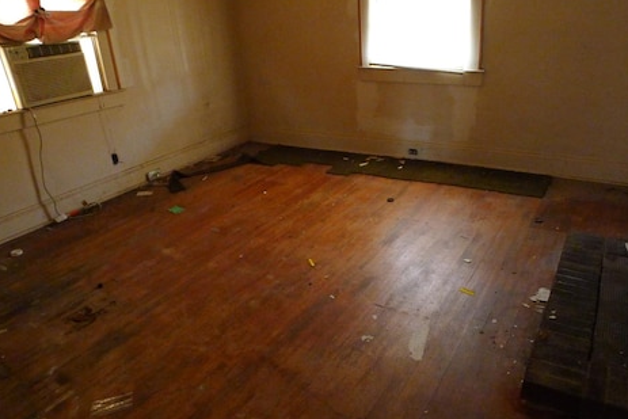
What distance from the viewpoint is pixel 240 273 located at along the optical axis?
2987 mm

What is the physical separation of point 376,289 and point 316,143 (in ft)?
9.15

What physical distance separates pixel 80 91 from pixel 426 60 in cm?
285

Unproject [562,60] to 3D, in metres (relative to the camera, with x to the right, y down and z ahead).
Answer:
(1.97, -1.18, 3.82)

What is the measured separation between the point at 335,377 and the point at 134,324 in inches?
44.4

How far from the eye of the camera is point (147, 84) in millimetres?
4457

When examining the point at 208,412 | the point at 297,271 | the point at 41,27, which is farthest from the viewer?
the point at 41,27

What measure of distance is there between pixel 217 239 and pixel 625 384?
2523 mm

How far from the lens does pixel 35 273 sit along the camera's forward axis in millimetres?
3183

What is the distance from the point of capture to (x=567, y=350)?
6.36 feet

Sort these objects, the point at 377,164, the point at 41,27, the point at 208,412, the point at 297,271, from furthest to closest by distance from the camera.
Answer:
the point at 377,164, the point at 41,27, the point at 297,271, the point at 208,412

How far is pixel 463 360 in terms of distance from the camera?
7.05ft

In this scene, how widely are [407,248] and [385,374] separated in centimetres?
117

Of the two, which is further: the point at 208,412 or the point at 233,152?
the point at 233,152

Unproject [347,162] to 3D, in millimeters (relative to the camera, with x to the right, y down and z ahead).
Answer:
(337, -460, 4792)

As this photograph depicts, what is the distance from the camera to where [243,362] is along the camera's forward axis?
2.24 metres

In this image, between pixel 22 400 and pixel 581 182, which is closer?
pixel 22 400

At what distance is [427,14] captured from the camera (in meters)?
4.20

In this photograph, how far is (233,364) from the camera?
2243 mm

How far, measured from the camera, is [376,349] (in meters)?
2.27

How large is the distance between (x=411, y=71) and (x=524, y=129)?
1120 millimetres

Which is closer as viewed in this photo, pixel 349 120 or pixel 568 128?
pixel 568 128

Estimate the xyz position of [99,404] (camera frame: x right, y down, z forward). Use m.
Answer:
(-0.89, 0.82, 2.09)
